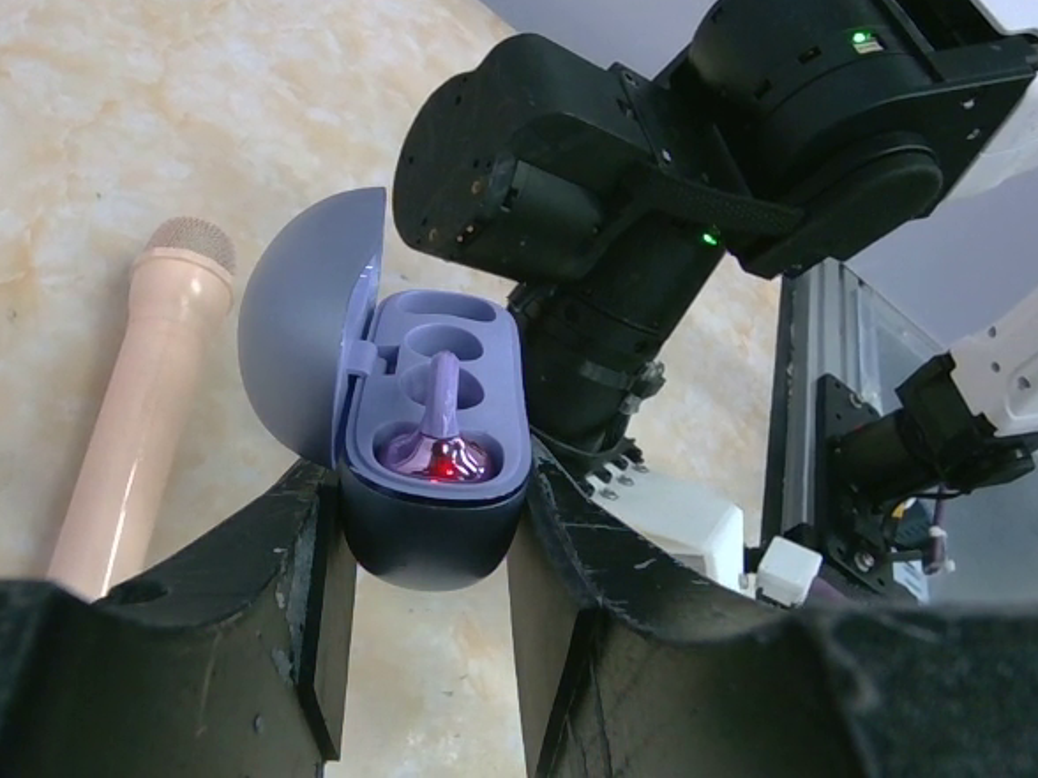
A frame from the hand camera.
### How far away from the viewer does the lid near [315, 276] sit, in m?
0.121 m.

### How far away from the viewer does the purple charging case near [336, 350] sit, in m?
0.114 m.

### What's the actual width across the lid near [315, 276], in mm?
20 mm.

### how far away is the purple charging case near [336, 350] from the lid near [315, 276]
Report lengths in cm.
1.4 cm.

